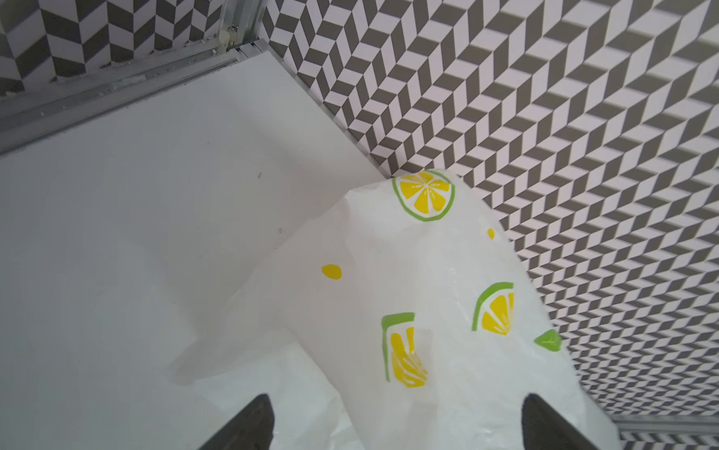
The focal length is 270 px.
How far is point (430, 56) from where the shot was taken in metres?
0.35

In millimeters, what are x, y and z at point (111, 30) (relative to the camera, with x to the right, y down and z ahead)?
(-220, -161, 280)

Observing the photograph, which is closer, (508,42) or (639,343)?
(508,42)

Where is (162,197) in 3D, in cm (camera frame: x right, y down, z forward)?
(-17.3, -2.1, 26.1)

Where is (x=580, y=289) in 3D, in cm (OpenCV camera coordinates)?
(40.4, 10.9, 45.3)

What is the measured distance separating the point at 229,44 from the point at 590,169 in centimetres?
50.9

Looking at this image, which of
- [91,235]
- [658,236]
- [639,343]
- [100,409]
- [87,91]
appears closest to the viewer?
[100,409]

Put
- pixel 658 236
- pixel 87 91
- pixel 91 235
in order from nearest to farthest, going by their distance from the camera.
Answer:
pixel 91 235 → pixel 87 91 → pixel 658 236

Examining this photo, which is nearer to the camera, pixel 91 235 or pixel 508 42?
pixel 91 235

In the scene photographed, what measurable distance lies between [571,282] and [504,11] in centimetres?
41.6

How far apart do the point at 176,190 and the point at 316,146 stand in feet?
0.58

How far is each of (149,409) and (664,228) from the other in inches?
23.91

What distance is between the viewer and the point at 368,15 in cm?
35.4

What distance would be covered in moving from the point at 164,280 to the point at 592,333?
27.84 inches

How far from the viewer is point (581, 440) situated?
2.37 inches

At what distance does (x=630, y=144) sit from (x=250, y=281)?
0.46 m

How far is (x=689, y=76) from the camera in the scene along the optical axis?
0.26 metres

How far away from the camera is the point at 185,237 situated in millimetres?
254

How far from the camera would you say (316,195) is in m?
0.36

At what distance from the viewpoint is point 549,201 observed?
0.39 m

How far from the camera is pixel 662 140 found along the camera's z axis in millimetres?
298

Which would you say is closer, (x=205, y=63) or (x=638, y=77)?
(x=638, y=77)

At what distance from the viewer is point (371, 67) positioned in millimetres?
386
